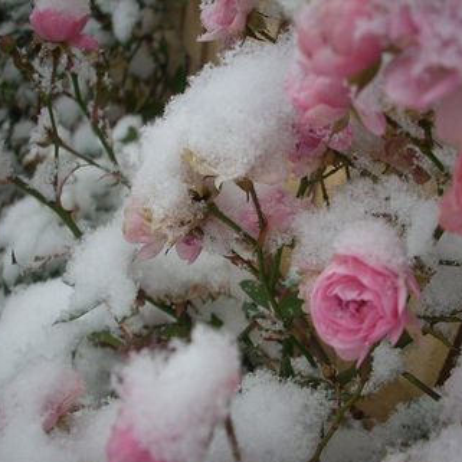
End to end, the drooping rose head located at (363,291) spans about 5 cm.
